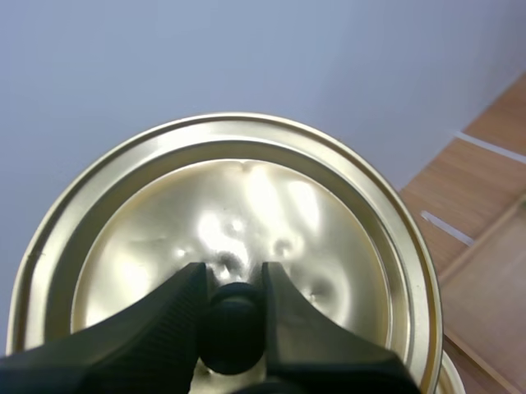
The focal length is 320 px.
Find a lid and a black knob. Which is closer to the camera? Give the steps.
Lid: pixel (233, 192), depth ~ 14.6 cm
Black knob: pixel (231, 327), depth ~ 11.5 cm
Depths: 11.5 < 14.6
Answer: black knob
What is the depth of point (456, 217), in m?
0.49
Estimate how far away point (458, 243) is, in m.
0.47
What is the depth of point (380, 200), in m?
0.14
